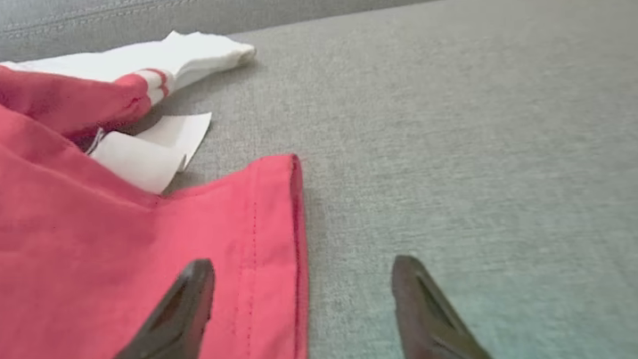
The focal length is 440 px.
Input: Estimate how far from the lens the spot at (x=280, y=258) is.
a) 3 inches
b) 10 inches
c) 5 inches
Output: c)
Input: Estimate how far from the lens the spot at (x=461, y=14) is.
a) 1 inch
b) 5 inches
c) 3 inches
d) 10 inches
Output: d)
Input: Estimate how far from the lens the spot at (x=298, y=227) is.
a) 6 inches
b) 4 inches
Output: a)
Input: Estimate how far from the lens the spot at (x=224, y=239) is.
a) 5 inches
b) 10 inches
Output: a)
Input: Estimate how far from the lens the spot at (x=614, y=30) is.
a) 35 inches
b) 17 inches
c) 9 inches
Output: c)
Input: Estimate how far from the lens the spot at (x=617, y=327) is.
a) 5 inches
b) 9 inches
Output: a)
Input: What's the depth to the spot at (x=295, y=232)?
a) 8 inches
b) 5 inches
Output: b)
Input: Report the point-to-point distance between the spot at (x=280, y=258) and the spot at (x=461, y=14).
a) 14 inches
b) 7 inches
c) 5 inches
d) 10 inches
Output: b)
